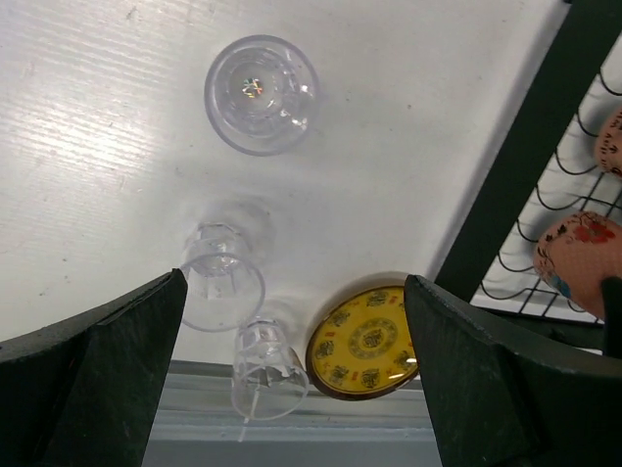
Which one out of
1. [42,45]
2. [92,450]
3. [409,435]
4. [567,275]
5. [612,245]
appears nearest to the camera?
[92,450]

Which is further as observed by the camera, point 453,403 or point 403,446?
point 403,446

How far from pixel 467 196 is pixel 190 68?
26.2 cm

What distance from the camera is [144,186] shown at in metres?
0.28

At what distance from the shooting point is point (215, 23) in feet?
0.82

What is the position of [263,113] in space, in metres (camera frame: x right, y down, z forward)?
(-0.035, -0.089, 0.282)

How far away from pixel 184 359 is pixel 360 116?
27.1 cm

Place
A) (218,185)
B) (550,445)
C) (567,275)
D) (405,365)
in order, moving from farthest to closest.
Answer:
(405,365) → (567,275) → (218,185) → (550,445)

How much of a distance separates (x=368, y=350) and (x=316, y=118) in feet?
0.82

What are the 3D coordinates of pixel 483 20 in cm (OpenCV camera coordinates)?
(13.3, -16.4, 29.3)

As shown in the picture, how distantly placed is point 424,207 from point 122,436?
306mm

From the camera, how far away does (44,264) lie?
0.29m

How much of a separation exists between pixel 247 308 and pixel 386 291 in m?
0.14

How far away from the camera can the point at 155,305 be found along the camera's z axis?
0.398ft

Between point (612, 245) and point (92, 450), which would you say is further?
point (612, 245)

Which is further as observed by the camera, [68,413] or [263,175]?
[263,175]

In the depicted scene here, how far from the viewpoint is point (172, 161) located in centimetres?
28.1

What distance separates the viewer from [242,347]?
0.33m

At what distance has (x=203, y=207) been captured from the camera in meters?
0.30

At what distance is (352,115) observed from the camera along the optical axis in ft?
0.98

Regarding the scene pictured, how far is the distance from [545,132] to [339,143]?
0.15 m

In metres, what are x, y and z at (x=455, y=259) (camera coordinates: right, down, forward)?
(0.130, 0.024, 0.343)

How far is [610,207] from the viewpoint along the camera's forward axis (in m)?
0.38
